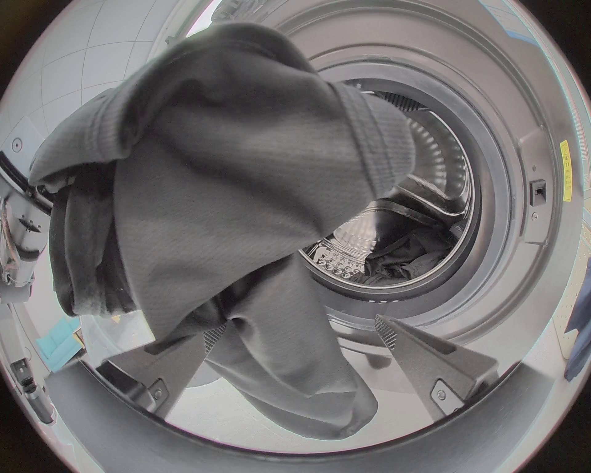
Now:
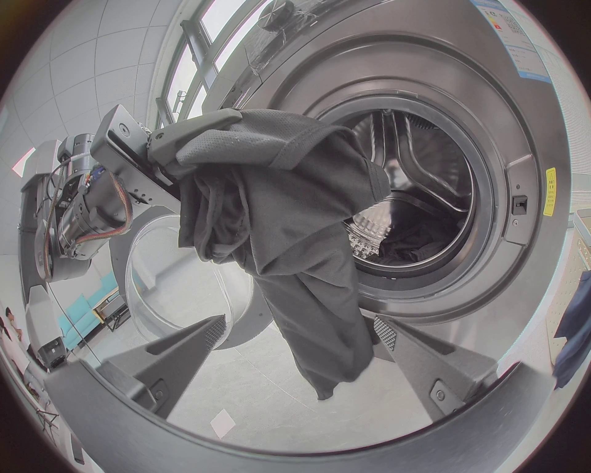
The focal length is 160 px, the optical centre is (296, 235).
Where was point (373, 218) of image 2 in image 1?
[356, 232]
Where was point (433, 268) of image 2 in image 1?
[432, 286]
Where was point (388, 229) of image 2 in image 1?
[373, 243]
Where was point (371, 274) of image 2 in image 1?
[355, 299]
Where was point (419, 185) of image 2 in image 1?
[403, 190]
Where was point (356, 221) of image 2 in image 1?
[337, 237]
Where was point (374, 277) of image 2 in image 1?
[359, 302]
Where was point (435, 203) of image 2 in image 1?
[423, 209]
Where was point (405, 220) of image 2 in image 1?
[392, 231]
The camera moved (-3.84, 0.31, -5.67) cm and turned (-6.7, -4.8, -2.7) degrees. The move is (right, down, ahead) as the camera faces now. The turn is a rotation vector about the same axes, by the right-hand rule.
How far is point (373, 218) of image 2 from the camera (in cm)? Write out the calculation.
Same point in image 1: (356, 232)
Lens distortion: small
With the camera's turn undone = (356, 232) rotated by (6.7, 4.8, 2.7) degrees = (373, 216)
Shift in y = 216 - 218 = -2 px, too small to triangulate
Depth ≈ 50.9 cm
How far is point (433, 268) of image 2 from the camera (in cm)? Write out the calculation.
Same point in image 1: (432, 286)
Lens distortion: too large to triangulate
Depth ≈ 22.8 cm
